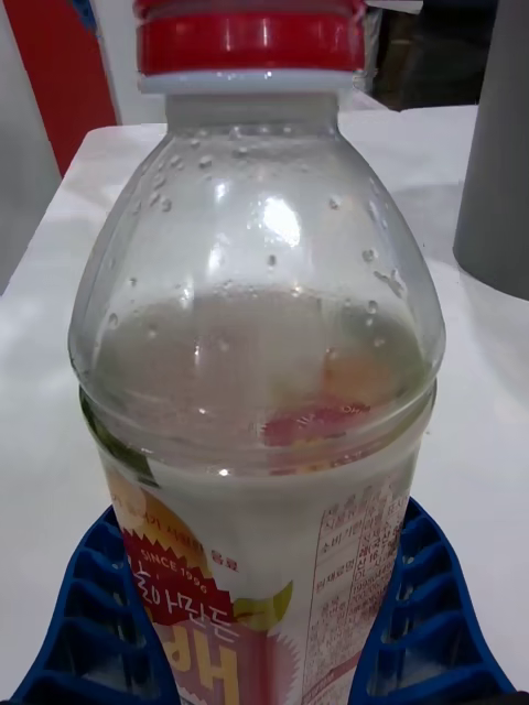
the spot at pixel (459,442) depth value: 10.2in
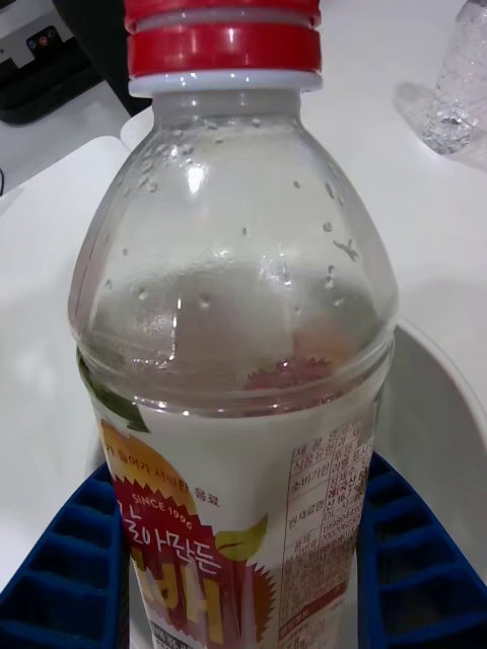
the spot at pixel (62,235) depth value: 23.0in
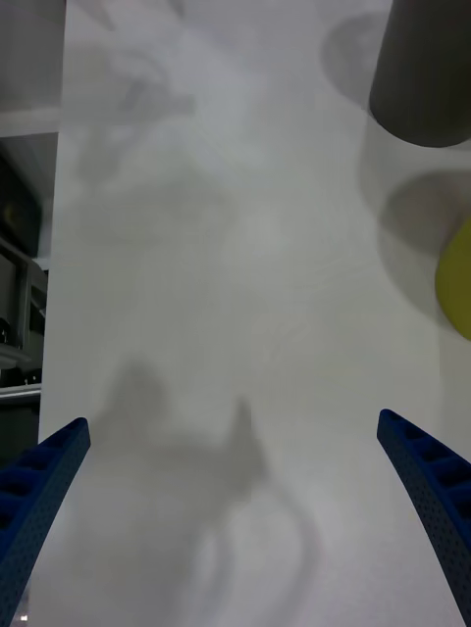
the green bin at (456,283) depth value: 15.0in
